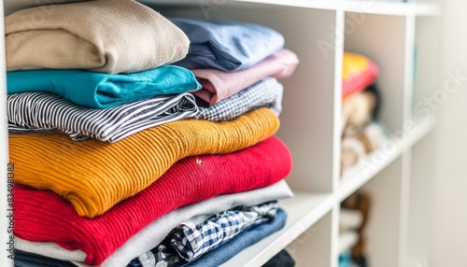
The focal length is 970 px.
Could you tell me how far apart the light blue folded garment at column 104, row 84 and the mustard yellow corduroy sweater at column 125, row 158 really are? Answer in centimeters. Just about 10.1 cm.
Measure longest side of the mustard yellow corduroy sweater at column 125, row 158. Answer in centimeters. It comes to about 33.6 cm.
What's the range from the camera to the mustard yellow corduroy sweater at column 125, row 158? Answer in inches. 48.0 in, roughly.
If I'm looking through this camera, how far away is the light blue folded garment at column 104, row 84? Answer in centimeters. The depth is 118.2 cm.
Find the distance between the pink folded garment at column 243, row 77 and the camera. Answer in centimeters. Around 147.6 cm.
